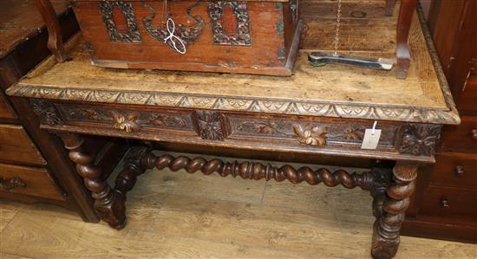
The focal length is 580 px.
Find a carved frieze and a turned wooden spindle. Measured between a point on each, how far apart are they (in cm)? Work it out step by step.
Carved frieze: pixel (239, 106), depth ≈ 162.5 cm
Turned wooden spindle: pixel (261, 171), depth ≈ 221.3 cm
Gap across the image ≈ 23.8 cm
Depth gap = 221.3 − 162.5 = 58.8 cm
Total distance = √(gap across the image² + depth gap²) = √(23.8² + 58.8²) = 63.4 cm
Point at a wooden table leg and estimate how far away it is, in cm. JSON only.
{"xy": [96, 183], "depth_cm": 214.6}
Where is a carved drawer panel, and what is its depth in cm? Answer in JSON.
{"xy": [238, 130], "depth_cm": 172.8}
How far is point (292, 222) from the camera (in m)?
2.30
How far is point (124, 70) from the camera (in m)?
1.81
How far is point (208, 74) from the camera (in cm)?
174.4
